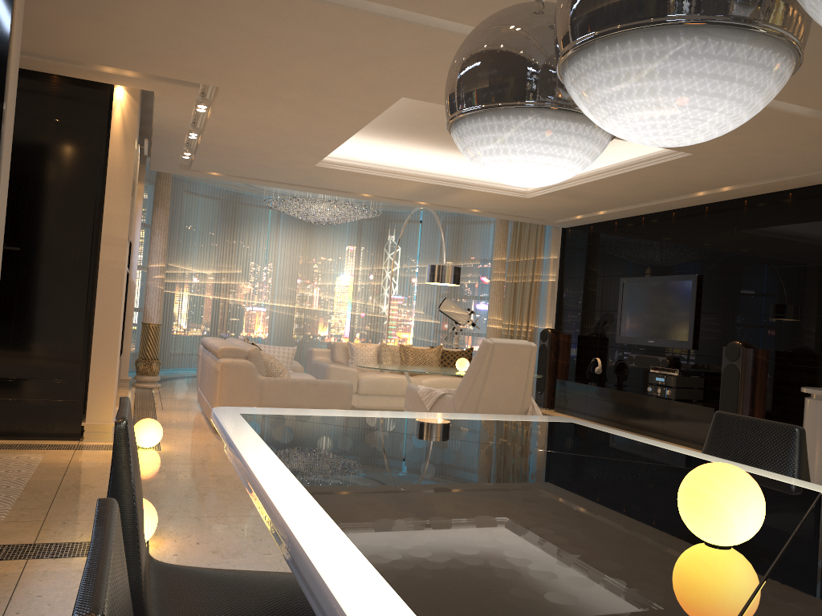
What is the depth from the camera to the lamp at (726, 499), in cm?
110.2
